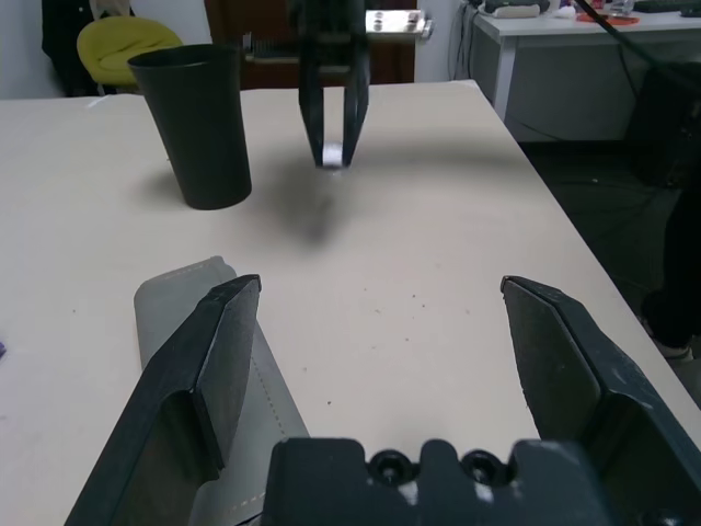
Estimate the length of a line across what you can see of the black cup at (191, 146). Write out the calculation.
Actual size ≈ 14.4 cm
Edges: (182, 46), (197, 209)
Apparent size = √((197 - 182)² + (209 - 46)²) = 164 px
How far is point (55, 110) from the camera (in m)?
0.641
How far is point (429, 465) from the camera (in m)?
0.057
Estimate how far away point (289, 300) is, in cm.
26.7
